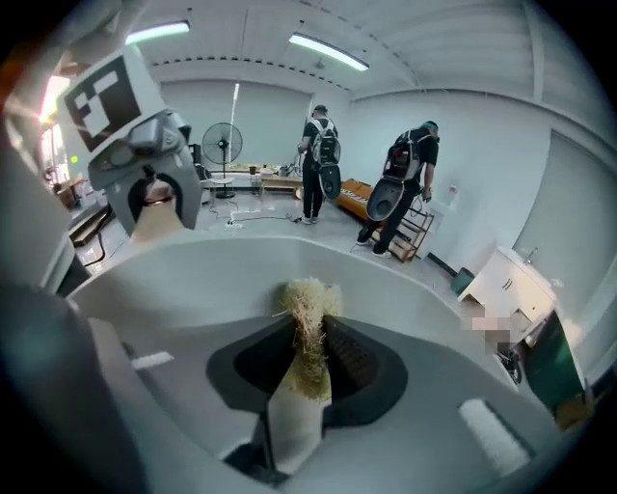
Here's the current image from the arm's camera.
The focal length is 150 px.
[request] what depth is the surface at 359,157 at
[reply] 10.1 feet
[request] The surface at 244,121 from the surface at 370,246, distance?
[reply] 12.3 feet
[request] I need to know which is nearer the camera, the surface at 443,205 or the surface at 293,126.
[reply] The surface at 443,205
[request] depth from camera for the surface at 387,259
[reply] 5.8 feet
